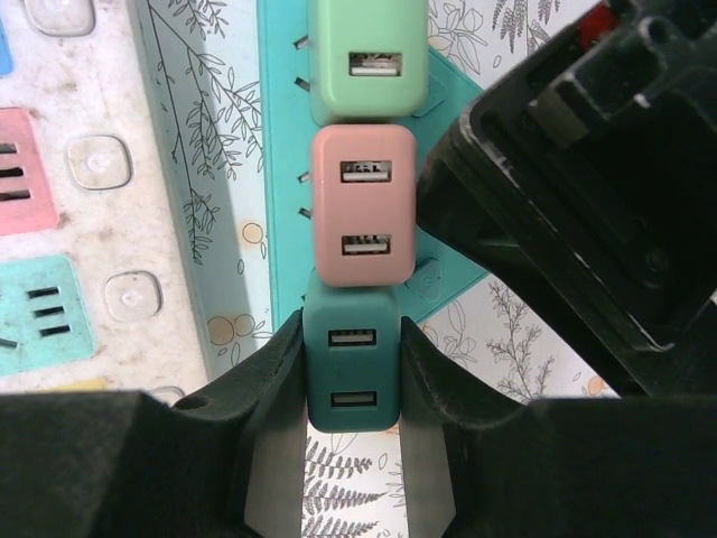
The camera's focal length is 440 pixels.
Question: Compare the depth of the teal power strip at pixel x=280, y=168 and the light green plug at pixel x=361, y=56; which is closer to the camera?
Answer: light green plug

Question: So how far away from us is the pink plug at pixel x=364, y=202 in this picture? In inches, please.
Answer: 4

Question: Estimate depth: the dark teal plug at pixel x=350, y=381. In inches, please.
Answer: 5

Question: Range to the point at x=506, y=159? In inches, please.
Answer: 3

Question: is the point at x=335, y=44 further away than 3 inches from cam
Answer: Yes

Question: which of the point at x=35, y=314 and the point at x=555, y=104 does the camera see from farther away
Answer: point at x=35, y=314

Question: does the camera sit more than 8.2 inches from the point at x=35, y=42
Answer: No

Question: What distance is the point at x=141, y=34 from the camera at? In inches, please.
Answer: 5

